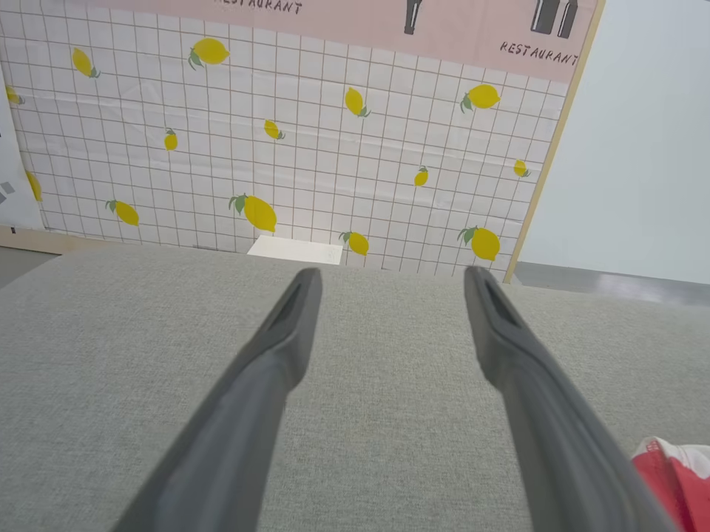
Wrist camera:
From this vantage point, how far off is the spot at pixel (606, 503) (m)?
0.047 m.

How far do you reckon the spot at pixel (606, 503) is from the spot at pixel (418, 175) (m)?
0.844 m.

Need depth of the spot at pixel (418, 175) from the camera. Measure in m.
0.845 m.

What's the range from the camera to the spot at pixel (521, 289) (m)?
0.439 m.

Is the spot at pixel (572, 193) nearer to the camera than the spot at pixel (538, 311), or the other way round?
The spot at pixel (538, 311).

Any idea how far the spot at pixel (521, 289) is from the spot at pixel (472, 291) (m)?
0.389 m.

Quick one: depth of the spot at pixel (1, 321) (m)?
0.302 m.

